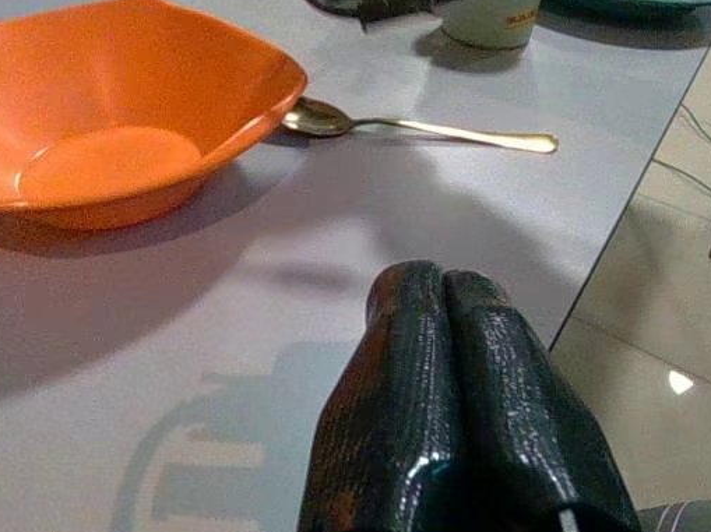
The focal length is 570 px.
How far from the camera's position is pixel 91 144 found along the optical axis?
1.046ft

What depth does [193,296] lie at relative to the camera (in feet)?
0.780

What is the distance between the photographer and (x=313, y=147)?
317 mm

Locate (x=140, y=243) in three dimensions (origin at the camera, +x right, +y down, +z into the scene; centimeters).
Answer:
(-9.6, -1.0, 25.9)

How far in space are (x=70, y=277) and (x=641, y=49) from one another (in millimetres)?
445

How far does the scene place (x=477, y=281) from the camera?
0.086 m

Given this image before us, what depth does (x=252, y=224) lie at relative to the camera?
27.1 cm

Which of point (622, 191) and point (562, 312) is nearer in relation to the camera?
point (562, 312)

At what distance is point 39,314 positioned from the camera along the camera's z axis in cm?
22.8

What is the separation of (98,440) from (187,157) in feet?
0.563

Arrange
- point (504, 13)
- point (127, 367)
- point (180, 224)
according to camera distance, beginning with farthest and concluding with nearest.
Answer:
1. point (504, 13)
2. point (180, 224)
3. point (127, 367)

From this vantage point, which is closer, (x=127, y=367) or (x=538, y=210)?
(x=127, y=367)

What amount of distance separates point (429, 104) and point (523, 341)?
319mm

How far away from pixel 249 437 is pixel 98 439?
4.8 cm

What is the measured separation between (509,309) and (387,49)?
377 mm

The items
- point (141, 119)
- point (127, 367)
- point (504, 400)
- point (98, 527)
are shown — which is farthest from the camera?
point (141, 119)

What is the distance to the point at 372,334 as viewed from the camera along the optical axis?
0.254 feet

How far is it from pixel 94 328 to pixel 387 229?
0.132m

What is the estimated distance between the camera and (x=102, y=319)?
228 millimetres

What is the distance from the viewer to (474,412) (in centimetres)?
6.3

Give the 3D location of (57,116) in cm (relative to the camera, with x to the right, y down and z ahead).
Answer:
(-16.4, -8.3, 31.8)

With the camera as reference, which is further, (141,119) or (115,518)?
(141,119)

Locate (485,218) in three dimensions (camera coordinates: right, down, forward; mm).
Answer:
(65, -24, 282)
